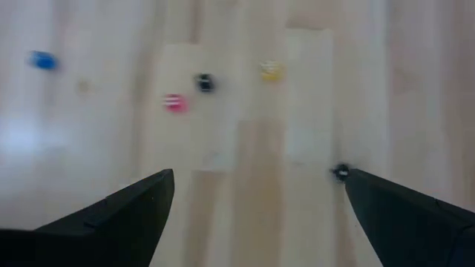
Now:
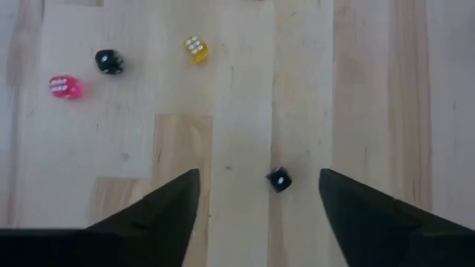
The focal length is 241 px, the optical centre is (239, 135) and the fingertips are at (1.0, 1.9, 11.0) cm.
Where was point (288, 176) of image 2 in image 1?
[349, 169]
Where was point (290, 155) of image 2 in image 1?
[350, 152]
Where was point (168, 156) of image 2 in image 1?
[249, 154]
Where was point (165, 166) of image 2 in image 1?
[246, 162]
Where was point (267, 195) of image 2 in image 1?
[331, 185]
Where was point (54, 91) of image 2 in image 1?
[164, 106]
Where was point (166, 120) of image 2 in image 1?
[247, 125]
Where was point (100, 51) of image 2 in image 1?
[198, 75]
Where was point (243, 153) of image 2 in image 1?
[309, 151]
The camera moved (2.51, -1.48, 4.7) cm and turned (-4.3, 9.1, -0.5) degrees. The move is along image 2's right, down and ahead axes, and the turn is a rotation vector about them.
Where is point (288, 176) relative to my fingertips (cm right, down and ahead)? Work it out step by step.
In image 1: (349, 169)
Lens distortion: small
Corrected for the turn = (349, 169) rotated by (4.3, -9.1, 0.5) degrees = (305, 150)
Disparity in y = 150 - 176 = -26 px
Pixels from centre = 150 - 135 = 15 px
Depth = (focal length * move down - pixels from centre * move ahead) / disparity = (241 * (-1.48) - 15 * 4.7) / (-26) = (-356.68 - 70.5) / (-26) = -427.18 / (-26) = 16.4 cm
Right of the camera = (x - centre x) * depth / focal length = (288 - 239) * 16.4 / 241 = 3.3 cm
Down from the camera = (y - centre y) * depth / focal length = (176 - 135) * 16.4 / 241 = 2.8 cm
Offset = (right, down, depth) - fingertips = (3.3, 2.8, 16.4) - (1.0, 1.9, 11.0) = (2.3, 0.9, 5.4) cm
If I closed now, would that point be between the fingertips? no
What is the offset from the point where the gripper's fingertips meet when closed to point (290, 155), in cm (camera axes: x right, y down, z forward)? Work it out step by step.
In image 1: (350, 152)
Lens distortion: small
Corrected for the turn = (350, 152) rotated by (4.3, -9.1, 0.5) degrees = (306, 134)
Disparity in y = 134 - 155 = -21 px
Pixels from centre = 134 - 135 = -1 px
Depth = (focal length * move down - pixels from centre * move ahead) / disparity = (241 * (-1.48) - (-1) * 4.7) / (-21) = (-356.68 - (-4.7)) / (-21) = -351.98 / (-21) = 16.8 cm
Right of the camera = (x - centre x) * depth / focal length = (290 - 239) * 16.8 / 241 = 3.6 cm
Down from the camera = (y - centre y) * depth / focal length = (155 - 135) * 16.8 / 241 = 1.4 cm
Offset = (right, down, depth) - fingertips = (3.6, 1.4, 16.8) - (1.0, 1.9, 11.0) = (2.6, -0.5, 5.8) cm
If I closed now, would that point be between the fingertips? no
